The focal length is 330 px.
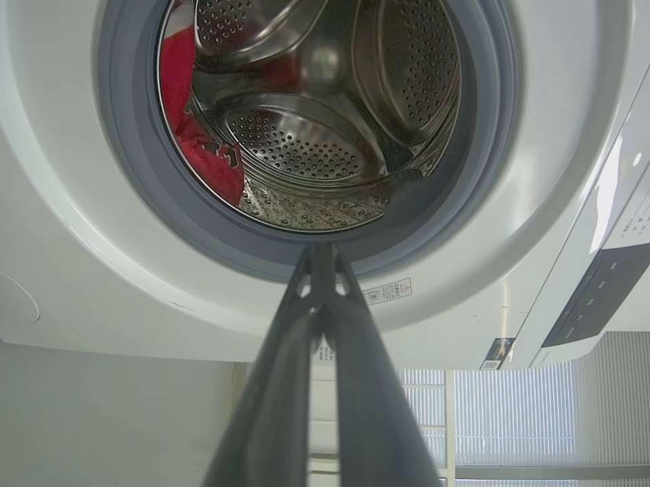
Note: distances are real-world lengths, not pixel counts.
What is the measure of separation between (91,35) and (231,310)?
30.0 centimetres

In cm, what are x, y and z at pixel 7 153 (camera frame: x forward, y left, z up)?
(28.9, 28.5, 8.0)

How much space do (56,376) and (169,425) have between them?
48.1 cm

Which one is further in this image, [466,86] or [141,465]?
[141,465]

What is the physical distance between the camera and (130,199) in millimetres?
335

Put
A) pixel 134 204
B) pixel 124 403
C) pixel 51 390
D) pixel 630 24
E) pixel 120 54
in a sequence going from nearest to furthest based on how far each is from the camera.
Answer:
pixel 630 24
pixel 120 54
pixel 134 204
pixel 51 390
pixel 124 403

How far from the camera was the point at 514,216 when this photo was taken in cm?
31.2

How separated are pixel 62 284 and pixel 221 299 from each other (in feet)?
0.597

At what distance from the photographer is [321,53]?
0.576 meters

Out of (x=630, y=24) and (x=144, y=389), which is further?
(x=144, y=389)

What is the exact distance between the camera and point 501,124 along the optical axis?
10.45 inches

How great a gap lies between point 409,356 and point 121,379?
707 millimetres

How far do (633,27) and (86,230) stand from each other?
49.5 centimetres

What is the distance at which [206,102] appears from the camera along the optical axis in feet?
2.109

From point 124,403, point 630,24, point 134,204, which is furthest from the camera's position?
point 124,403

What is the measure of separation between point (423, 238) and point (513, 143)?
0.116 m

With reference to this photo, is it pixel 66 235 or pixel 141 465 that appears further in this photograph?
pixel 141 465

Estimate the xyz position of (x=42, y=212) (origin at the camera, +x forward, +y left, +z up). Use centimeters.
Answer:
(32.5, 28.0, 3.0)

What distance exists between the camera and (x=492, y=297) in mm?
355

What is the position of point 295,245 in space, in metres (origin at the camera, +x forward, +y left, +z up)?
(0.402, 0.036, -0.003)

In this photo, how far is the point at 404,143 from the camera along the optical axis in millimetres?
661

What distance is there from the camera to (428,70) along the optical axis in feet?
1.793

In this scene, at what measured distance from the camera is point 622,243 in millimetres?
316
